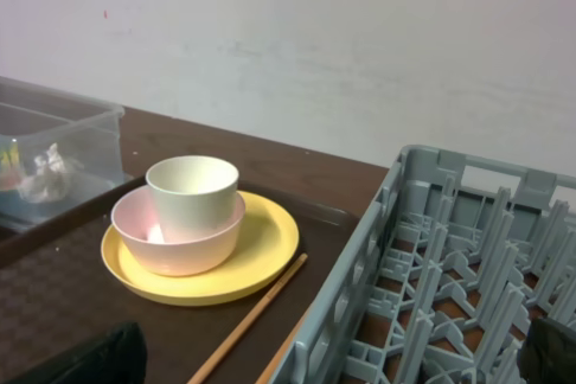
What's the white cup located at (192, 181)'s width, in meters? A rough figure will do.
0.07 meters

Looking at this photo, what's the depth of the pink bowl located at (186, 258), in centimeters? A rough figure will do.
33 centimeters

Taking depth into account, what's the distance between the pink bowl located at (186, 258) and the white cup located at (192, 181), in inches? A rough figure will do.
3 inches

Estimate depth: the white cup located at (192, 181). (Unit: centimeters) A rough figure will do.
35 centimeters

